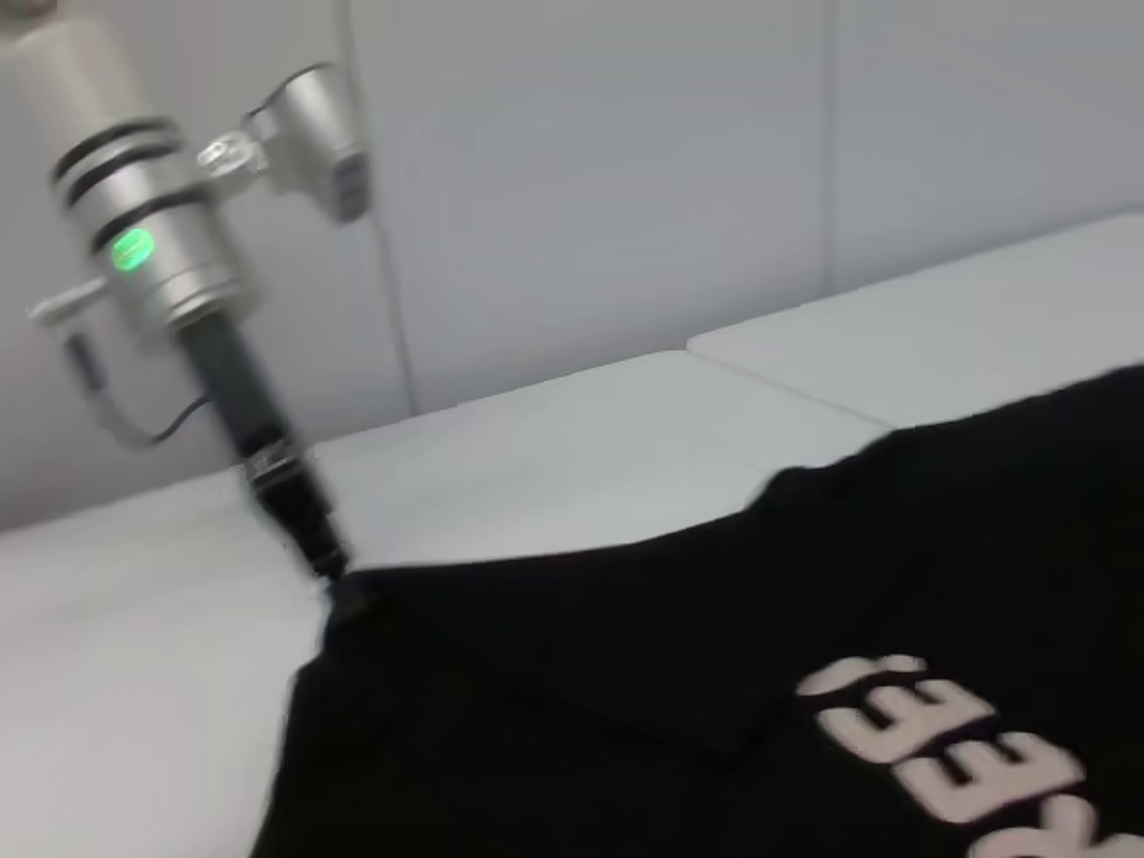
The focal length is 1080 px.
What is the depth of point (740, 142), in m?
0.914
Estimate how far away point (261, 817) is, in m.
0.403
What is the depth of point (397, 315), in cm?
83.7
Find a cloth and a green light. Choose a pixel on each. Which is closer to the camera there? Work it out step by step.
Cloth: at (880, 662), depth: about 42.7 cm
Green light: at (133, 249), depth: about 47.7 cm
Comparison: 42.7 < 47.7
Closer: cloth
